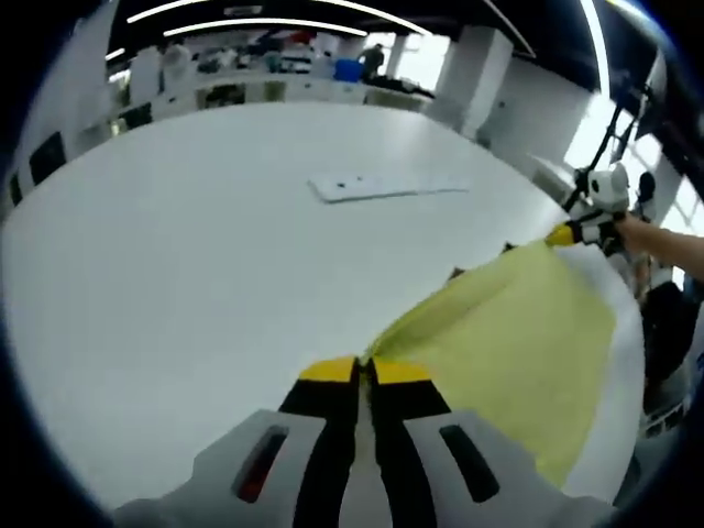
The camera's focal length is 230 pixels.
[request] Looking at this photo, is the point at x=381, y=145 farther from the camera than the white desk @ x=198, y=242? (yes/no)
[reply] Yes.
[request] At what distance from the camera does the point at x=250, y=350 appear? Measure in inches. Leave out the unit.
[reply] 5
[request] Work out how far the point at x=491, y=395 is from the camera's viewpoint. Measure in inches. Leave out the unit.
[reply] 5
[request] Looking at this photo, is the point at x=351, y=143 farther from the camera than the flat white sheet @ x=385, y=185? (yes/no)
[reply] Yes.
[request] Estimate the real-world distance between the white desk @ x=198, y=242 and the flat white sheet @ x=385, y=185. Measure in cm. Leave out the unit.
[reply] 23
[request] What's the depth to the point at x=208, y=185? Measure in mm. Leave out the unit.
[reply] 230
